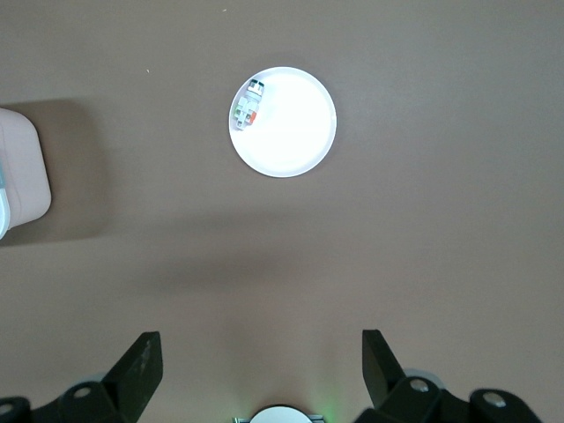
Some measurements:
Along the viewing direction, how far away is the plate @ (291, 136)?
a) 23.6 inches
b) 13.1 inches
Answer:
a)
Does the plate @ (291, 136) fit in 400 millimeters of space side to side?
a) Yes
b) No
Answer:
a)
